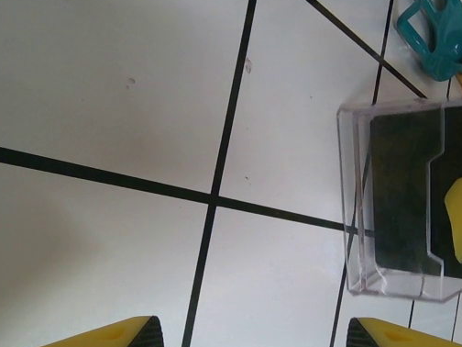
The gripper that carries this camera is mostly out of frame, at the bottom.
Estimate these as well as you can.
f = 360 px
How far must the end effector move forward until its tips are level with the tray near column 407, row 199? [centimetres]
10.0 centimetres
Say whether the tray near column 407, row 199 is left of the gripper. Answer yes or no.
no
